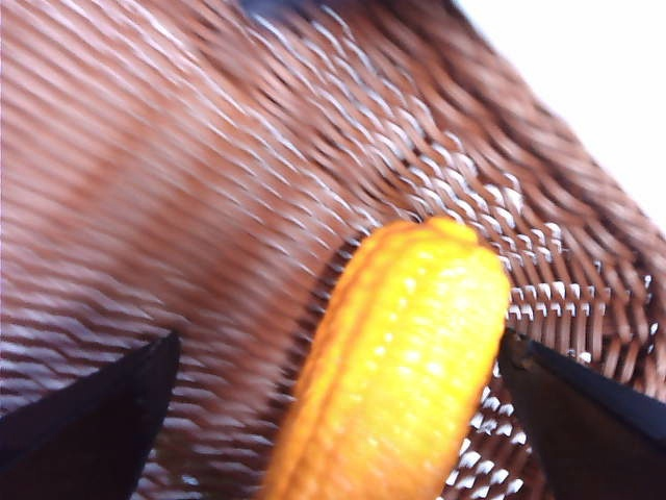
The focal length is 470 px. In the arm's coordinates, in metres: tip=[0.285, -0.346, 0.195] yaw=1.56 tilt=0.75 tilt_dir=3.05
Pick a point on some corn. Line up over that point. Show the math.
Corn: at (401, 359)
Where the gripper would land: (340, 346)
Error right in the picture ≈ 0.008 m
Error up in the picture ≈ -0.011 m
Picture right, in the arm's axes = (cos(yaw), sin(yaw)) = (cos(1.56), sin(1.56)) = (0.011, 1.000)
Picture up, in the arm's axes = (-sin(yaw), cos(yaw)) = (-1.000, 0.011)
Move = error right · picture right + error up · picture up = 0.008 · (0.011, 1.000) + (-0.011) · (-1.000, 0.011) = (0.011, 0.008) m
New position = tip + move = (0.285, -0.346) + (0.011, 0.008) = (0.296, -0.338) m
Length of the move = √(0.011² + 0.008²) = 0.014 m
Lined up before the move (within 0.02 m)? 0.014 < 0.02, so yes
